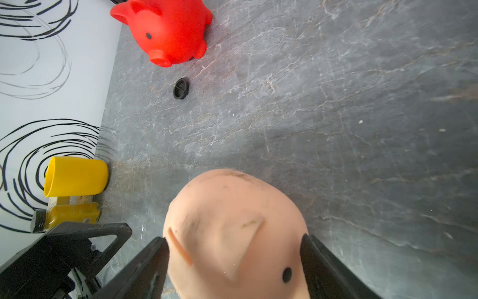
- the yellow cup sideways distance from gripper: Left: 34.9 cm
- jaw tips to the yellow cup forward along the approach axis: 23.5 cm
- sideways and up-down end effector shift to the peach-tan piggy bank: Left: 0.5 cm, up: 0.6 cm
